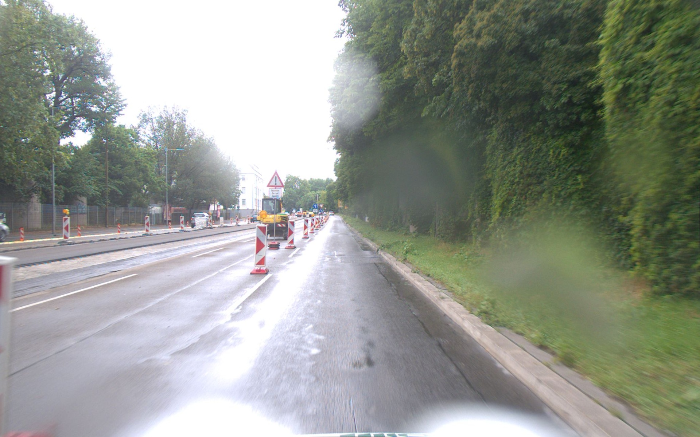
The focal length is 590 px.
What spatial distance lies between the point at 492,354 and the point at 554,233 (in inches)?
308

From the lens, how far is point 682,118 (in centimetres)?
782

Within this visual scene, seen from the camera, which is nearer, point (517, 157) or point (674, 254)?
point (674, 254)

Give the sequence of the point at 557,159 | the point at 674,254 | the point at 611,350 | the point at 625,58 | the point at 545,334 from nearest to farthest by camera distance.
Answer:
the point at 611,350
the point at 545,334
the point at 674,254
the point at 625,58
the point at 557,159

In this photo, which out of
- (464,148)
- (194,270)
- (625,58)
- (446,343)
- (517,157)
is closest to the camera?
(446,343)

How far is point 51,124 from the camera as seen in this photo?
138 feet

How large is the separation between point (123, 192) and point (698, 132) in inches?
2781

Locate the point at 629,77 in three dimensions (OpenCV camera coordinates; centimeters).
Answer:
(405, -194, 869)

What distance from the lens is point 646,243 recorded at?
8409 millimetres

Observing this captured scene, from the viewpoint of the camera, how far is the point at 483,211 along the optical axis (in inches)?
758

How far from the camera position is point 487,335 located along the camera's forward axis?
7117 millimetres

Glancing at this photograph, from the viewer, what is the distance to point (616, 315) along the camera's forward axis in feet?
23.8

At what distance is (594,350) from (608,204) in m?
8.46

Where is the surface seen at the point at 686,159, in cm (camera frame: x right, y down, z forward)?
(442, -70, 786)

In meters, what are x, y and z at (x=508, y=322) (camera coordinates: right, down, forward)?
(1.98, 1.33, 7.62)

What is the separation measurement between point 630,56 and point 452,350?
5001mm

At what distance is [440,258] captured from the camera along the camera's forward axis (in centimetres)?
1660

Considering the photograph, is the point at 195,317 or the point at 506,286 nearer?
the point at 195,317

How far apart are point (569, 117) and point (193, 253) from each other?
1586cm

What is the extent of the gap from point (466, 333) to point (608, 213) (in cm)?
688

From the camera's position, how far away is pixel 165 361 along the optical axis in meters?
6.48

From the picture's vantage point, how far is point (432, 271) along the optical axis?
45.7 feet

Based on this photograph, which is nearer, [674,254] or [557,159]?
[674,254]
